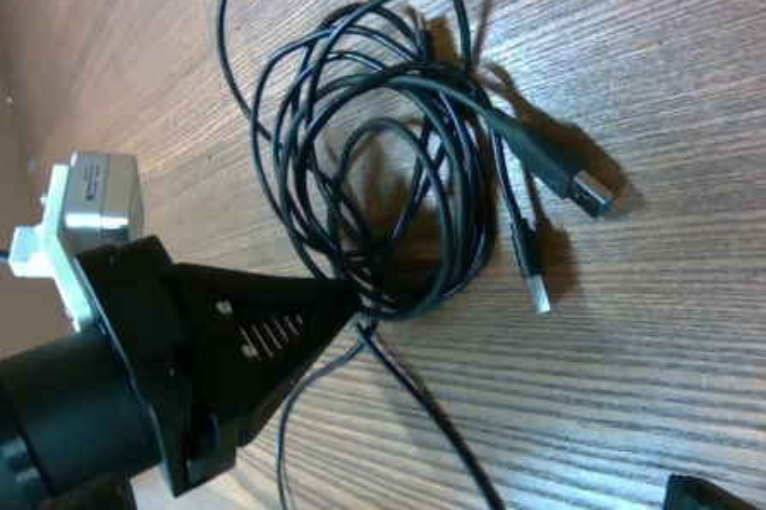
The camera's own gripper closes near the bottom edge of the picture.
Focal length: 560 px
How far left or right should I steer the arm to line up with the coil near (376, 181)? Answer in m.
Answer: 0.014 m left.
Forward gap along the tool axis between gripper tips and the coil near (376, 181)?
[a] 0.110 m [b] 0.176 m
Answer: [b] 0.176 m
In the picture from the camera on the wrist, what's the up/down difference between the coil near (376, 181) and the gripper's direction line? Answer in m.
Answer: 0.016 m up.
